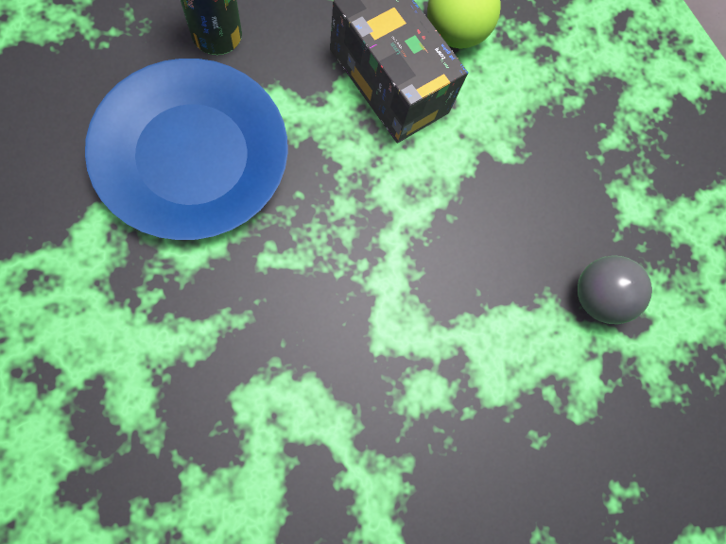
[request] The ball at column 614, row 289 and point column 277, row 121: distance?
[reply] around 36.2 cm
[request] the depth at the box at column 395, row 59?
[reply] around 54.5 cm
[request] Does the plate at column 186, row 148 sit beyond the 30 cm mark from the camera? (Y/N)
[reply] Y
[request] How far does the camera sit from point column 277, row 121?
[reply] around 58.2 cm
